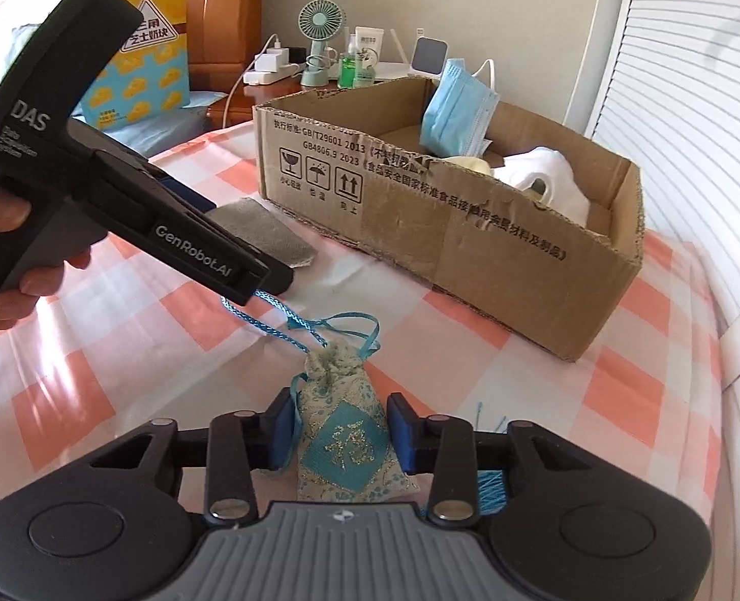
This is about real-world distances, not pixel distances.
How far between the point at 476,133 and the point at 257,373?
0.29 metres

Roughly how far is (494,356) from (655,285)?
204mm

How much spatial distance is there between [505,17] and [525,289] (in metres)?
0.89

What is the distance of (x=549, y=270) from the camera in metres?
0.17

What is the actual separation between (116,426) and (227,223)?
0.15 m

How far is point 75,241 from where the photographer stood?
126 millimetres

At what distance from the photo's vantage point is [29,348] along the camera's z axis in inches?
6.15

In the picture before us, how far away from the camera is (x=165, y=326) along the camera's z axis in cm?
18.6

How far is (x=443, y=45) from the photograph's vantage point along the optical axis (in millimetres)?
610

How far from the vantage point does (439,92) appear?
0.997 feet

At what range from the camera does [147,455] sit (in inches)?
2.57

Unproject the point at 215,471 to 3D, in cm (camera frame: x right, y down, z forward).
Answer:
(-3.0, 3.3, 6.4)

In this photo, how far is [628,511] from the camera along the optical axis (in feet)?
0.16

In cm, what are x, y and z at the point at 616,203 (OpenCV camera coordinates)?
(24.7, -9.7, 31.0)

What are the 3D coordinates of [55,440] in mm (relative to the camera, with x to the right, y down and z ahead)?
(-149, 66, 124)

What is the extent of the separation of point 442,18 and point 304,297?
896 mm

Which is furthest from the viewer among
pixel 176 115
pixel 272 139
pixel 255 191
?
pixel 176 115

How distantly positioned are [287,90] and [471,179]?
70.1cm

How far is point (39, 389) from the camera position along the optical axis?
14.0 centimetres

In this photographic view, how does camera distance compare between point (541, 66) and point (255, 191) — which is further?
point (541, 66)

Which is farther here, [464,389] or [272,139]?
[272,139]

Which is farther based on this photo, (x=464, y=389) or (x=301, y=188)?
(x=301, y=188)

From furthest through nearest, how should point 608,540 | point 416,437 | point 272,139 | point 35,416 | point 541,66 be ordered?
1. point 541,66
2. point 272,139
3. point 35,416
4. point 416,437
5. point 608,540
